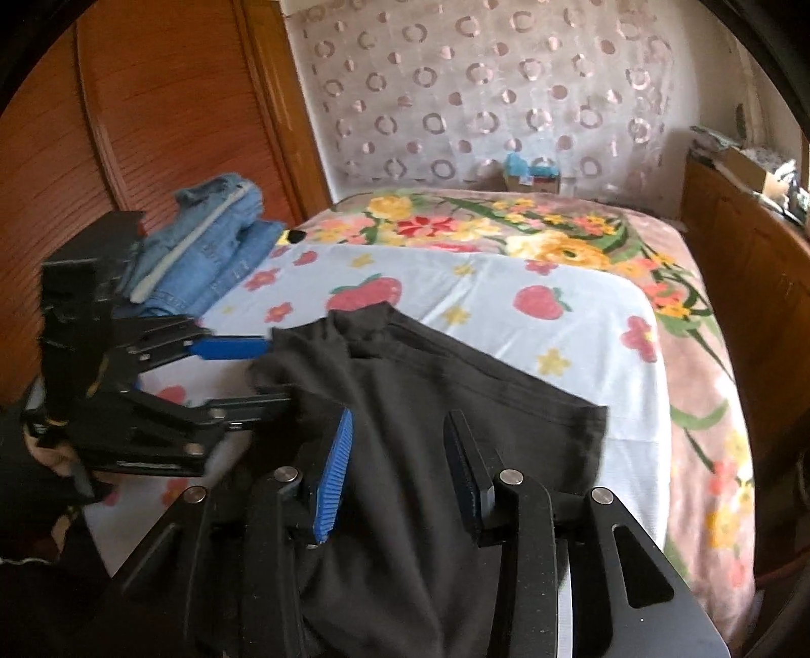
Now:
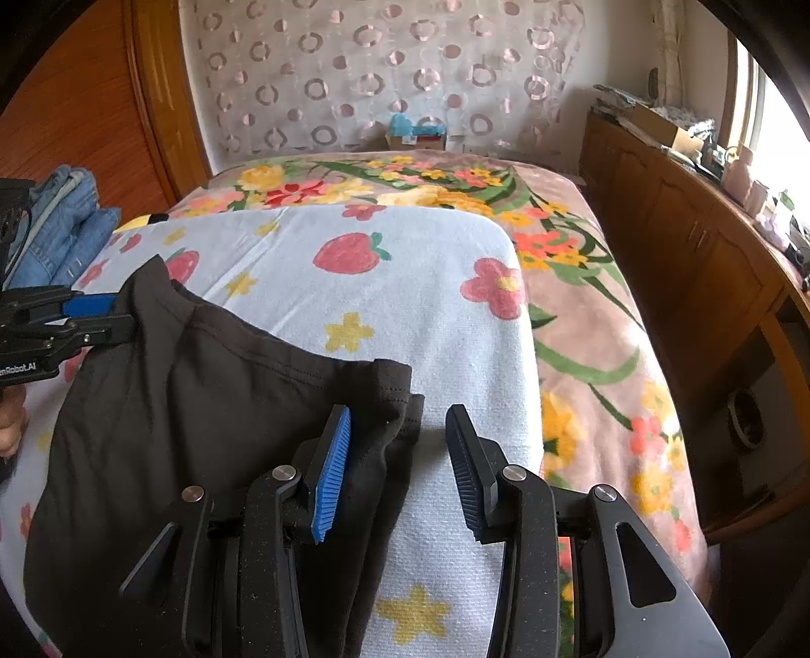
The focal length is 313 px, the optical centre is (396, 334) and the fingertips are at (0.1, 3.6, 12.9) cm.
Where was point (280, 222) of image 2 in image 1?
[474, 267]
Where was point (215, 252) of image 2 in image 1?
[417, 283]
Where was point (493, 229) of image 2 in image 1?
[635, 292]
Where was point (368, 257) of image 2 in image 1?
[554, 307]
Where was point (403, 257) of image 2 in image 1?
[579, 309]
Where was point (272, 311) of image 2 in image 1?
[490, 340]
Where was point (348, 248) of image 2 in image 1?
[538, 297]
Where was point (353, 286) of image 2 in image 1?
[549, 329]
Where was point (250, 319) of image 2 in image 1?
[475, 345]
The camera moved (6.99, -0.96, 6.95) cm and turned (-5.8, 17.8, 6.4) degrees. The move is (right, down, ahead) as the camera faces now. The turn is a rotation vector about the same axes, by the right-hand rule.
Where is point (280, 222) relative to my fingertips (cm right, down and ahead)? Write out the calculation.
Match in image 1: (474, 267)
Lens distortion: too large to triangulate
Depth ≈ 23.9 cm
Right of the camera ≈ -9.8 cm
Down from the camera ≈ -9.5 cm
Offset = (right, down, depth) - fingertips = (-9.8, -9.5, 23.9) - (0.1, 3.6, 12.9) = (-9.9, -13.1, 11.0) cm
Between the fingers? no
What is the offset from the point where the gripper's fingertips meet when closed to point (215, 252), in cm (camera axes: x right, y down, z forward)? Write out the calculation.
Match in image 1: (417, 283)
Lens distortion: too large to triangulate
Depth ≈ 22.2 cm
Right of the camera ≈ -15.1 cm
Down from the camera ≈ -6.8 cm
Offset = (right, down, depth) - fingertips = (-15.1, -6.8, 22.2) - (0.1, 3.6, 12.9) = (-15.2, -10.4, 9.3) cm
Between the fingers? no
